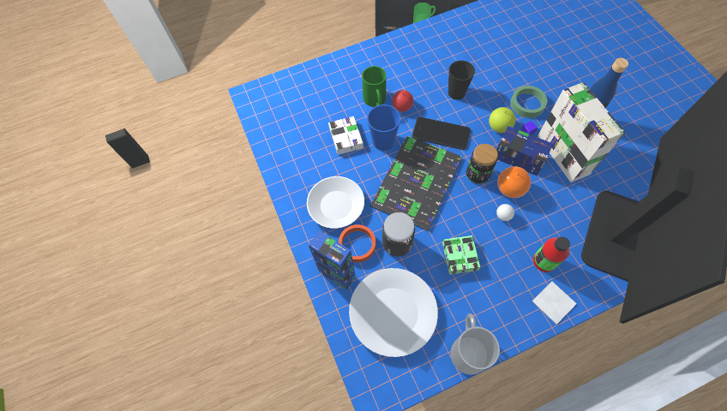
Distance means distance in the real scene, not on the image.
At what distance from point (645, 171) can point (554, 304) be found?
46.4 centimetres

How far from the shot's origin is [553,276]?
1.086 m

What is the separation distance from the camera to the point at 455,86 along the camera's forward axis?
1263 mm

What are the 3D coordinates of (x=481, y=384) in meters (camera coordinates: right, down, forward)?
(0.406, 0.619, 1.558)

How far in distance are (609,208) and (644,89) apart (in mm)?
430

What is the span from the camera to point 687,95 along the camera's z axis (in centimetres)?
130.1

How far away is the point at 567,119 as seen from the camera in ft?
3.639

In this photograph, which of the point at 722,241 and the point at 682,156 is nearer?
the point at 722,241

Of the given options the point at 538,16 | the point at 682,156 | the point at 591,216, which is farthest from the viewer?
the point at 538,16

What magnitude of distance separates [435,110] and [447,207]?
314mm

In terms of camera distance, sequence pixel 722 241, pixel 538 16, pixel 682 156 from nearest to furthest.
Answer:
pixel 722 241
pixel 682 156
pixel 538 16

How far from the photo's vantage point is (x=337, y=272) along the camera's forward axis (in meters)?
0.992

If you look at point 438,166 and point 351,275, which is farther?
point 438,166

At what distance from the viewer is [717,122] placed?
869 millimetres

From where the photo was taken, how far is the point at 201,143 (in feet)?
6.667

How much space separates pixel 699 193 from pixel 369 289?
0.686 m

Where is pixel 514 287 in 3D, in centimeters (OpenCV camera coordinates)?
(36.1, 19.5, 107.7)

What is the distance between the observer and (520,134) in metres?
1.178

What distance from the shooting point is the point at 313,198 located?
1.181 metres

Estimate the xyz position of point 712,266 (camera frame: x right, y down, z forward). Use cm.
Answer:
(53.6, 9.4, 69.4)

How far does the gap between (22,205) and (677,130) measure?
235.5cm

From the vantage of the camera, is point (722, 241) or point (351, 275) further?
point (351, 275)

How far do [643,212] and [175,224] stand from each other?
1.640m
